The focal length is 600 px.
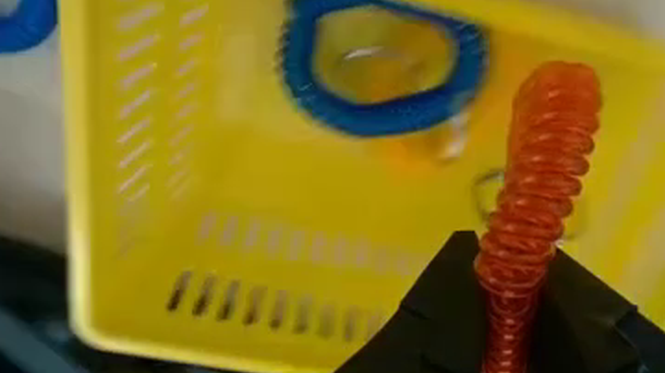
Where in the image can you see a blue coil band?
[377,58]

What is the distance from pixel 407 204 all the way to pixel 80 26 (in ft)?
0.37

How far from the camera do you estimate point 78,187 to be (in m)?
0.14

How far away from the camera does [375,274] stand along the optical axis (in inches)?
7.93

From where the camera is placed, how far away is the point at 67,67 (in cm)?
12.2

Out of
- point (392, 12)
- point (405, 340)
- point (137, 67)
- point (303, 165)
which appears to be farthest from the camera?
point (303, 165)

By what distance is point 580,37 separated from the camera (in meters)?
0.11

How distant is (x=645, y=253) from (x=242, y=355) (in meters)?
0.12

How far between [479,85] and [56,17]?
4.61 inches

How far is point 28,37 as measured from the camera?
0.18m

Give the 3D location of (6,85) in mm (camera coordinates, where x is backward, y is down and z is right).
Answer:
(-192, -30, -94)

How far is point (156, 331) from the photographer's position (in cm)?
16.8

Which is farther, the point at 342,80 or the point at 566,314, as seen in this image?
the point at 342,80

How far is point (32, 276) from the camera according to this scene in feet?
0.72

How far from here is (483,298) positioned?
0.258 ft

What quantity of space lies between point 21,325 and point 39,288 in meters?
0.01

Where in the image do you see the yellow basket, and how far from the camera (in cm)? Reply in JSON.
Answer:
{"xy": [209, 111], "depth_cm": 18.2}

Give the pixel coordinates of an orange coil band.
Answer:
[542,187]

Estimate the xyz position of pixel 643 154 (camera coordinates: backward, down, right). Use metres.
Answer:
(-0.160, -0.009, 0.090)

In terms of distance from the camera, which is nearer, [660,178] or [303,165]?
[660,178]
